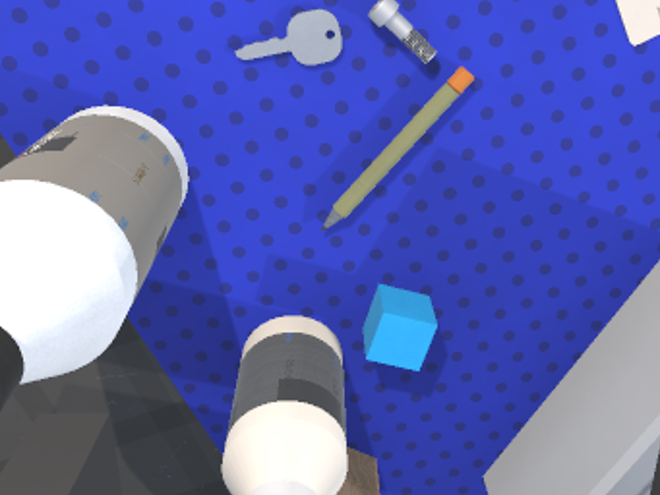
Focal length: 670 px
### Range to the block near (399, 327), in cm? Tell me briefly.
It's about 32.0 cm away.

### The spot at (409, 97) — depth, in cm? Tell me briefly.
Depth: 29.8 cm.

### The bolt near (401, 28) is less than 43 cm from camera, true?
Yes

